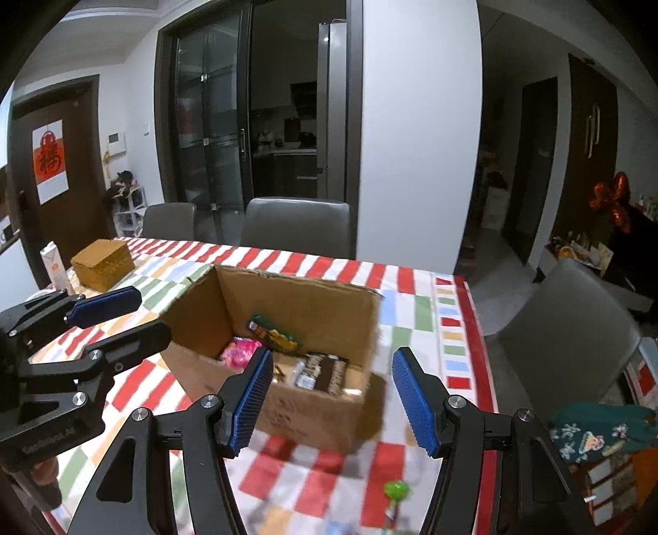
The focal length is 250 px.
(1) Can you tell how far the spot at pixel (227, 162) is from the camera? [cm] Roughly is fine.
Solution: 151 cm
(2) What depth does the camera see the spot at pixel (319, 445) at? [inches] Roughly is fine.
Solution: 10 in
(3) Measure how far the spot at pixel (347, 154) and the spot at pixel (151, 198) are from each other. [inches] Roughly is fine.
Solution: 67 in
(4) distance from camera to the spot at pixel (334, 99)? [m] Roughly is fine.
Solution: 1.19 m
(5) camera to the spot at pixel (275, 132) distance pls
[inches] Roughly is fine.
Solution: 128 in
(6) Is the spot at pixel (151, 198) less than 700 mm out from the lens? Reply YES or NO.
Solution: NO
